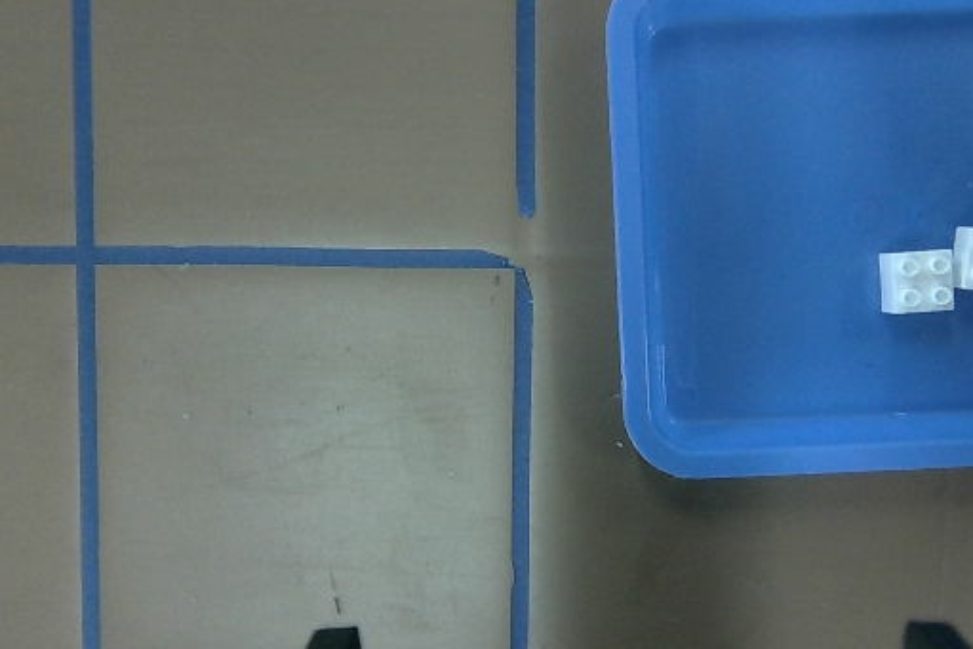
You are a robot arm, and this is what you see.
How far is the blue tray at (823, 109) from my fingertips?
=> about 38.4 cm
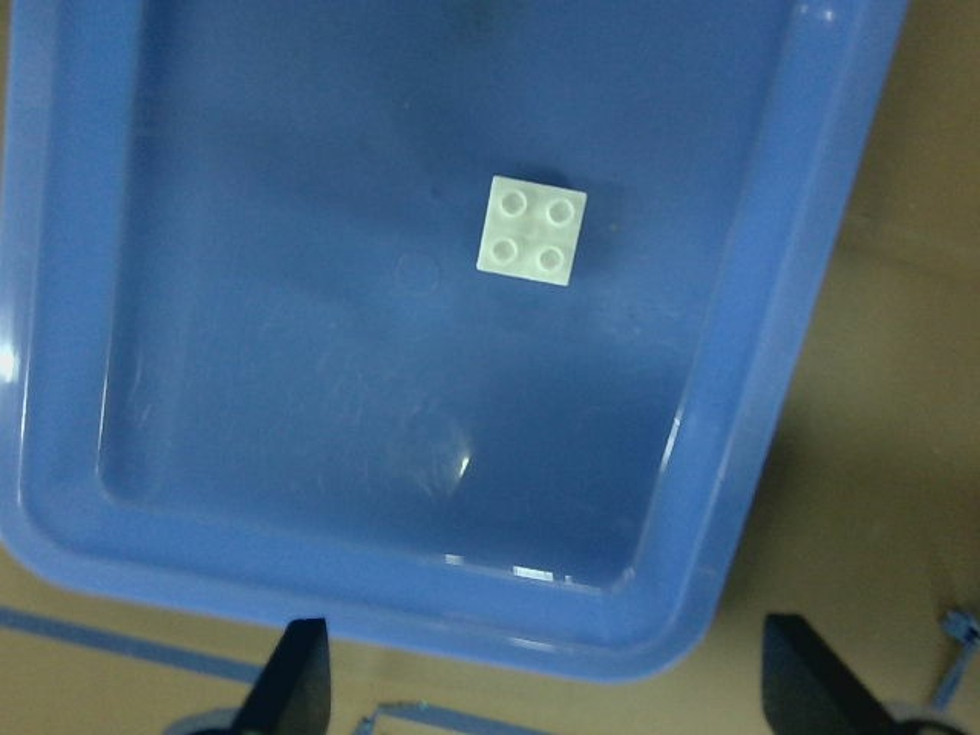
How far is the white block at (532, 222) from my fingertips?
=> about 13.8 cm
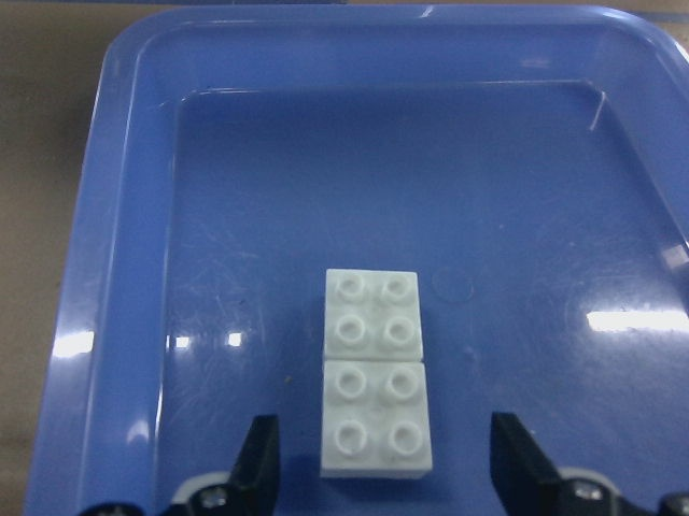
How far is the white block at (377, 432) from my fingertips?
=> about 1.3 cm
